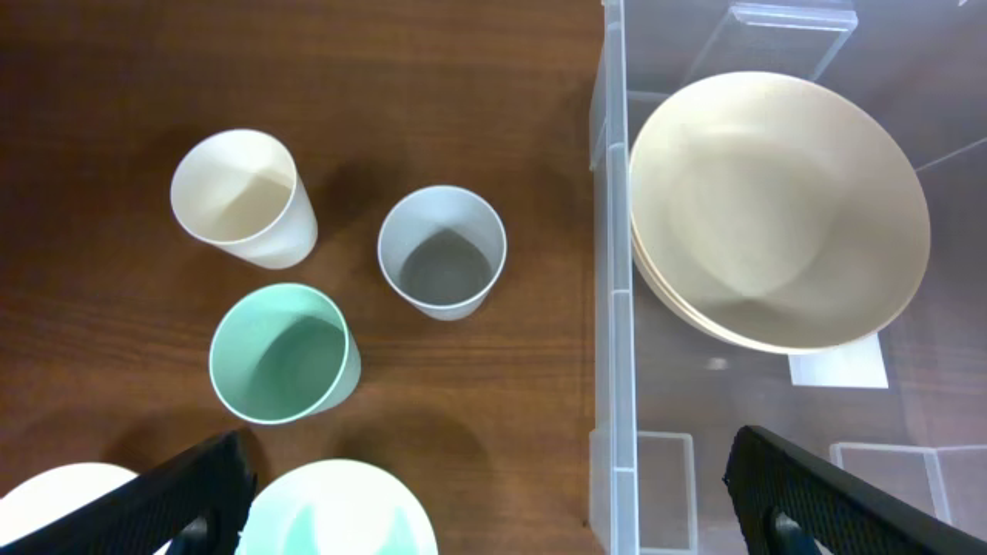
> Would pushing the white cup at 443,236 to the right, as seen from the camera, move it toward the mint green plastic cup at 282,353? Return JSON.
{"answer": "no"}
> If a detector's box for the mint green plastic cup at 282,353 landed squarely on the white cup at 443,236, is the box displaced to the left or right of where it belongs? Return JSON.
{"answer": "right"}
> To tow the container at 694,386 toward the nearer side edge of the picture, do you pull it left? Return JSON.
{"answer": "no"}
